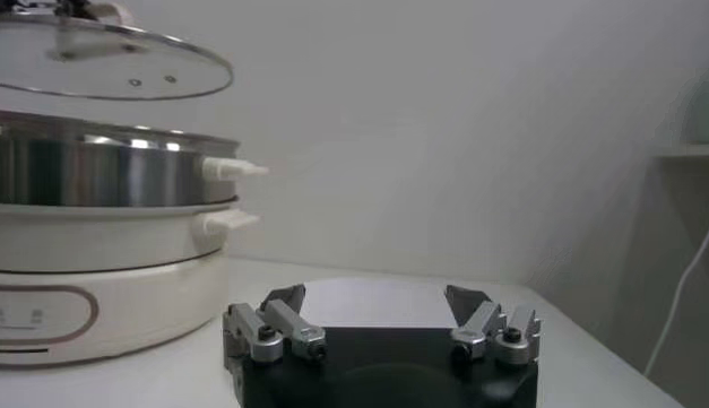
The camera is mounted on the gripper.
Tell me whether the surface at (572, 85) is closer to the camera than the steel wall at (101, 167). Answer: no
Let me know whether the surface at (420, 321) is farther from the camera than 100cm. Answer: no
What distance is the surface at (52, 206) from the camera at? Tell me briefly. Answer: The surface at (52, 206) has a depth from the camera of 30.8cm.
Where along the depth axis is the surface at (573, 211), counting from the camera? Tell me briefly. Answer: The surface at (573, 211) lies at roughly 71.1cm from the camera.
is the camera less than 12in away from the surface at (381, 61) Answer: no
